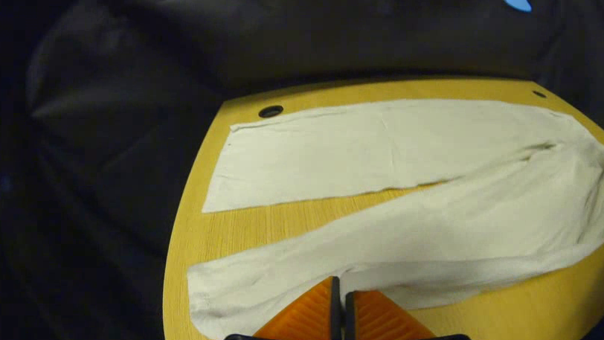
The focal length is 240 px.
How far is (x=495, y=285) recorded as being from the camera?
0.152 m

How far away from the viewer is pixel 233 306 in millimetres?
192

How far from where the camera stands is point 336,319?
0.090 meters

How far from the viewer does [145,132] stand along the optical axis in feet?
1.559

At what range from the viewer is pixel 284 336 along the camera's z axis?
7.7cm

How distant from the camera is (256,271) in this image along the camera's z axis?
0.222 metres

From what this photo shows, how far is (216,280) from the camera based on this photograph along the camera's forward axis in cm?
21.9

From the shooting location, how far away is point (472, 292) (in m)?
0.159
